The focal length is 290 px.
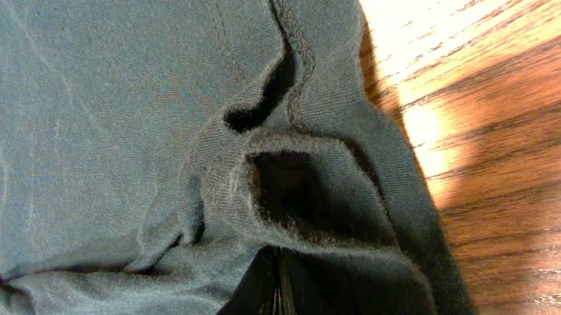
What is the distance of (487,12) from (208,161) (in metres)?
0.09

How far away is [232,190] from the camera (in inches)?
3.68

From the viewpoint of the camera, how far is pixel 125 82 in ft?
0.38

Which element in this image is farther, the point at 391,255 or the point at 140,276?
the point at 140,276

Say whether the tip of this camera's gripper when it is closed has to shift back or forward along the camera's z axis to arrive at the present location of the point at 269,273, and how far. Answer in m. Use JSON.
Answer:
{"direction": "back", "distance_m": 0.023}

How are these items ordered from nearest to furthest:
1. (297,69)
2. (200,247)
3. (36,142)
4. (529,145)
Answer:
(529,145)
(297,69)
(200,247)
(36,142)

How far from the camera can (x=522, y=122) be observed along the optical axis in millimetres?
60

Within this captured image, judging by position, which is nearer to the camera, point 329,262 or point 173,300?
point 329,262

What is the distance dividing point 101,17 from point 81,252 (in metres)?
0.13

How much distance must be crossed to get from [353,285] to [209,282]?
59 mm

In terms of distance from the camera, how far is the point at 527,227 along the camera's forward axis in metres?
0.06

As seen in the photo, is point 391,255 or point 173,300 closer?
point 391,255

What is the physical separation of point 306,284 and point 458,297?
44mm

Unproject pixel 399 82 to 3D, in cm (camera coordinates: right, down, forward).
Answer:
(3.0, -1.8, 7.1)

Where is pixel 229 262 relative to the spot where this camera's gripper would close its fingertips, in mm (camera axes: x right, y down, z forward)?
(-18, 5, 11)

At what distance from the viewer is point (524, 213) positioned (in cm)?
6.4

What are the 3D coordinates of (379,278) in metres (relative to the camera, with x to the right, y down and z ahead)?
(0.031, 0.037, 0.086)

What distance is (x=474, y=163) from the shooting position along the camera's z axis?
66 mm

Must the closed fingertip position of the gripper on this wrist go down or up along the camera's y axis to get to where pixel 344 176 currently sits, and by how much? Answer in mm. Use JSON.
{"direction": "up", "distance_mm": 29}

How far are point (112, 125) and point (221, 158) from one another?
0.06 meters

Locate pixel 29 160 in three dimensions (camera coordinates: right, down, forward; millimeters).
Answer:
(-148, 3, 168)

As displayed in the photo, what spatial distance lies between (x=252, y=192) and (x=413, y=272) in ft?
0.17

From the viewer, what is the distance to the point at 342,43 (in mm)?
76

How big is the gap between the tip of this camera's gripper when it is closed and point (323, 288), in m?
0.02

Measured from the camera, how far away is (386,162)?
0.08 m

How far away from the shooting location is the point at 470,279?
0.07 metres

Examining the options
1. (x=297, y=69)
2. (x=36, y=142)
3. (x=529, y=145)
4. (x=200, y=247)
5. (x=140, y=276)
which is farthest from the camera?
(x=36, y=142)
